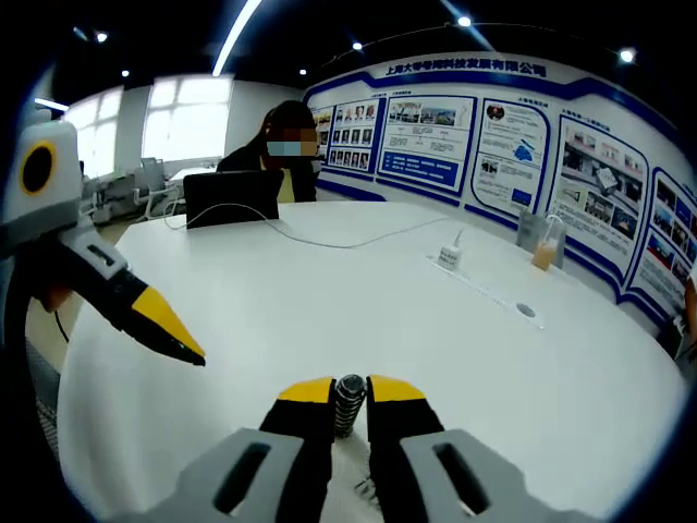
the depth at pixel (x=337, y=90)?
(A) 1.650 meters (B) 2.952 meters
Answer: B
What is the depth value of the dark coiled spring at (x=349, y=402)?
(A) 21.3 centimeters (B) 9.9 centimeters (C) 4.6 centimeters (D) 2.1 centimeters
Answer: B
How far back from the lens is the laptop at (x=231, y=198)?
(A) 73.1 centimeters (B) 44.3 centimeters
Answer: B
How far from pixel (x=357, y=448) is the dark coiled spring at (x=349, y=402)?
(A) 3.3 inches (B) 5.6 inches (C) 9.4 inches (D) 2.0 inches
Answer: D
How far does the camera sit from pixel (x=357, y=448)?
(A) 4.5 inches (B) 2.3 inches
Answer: A
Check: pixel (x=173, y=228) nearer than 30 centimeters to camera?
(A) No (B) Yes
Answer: A
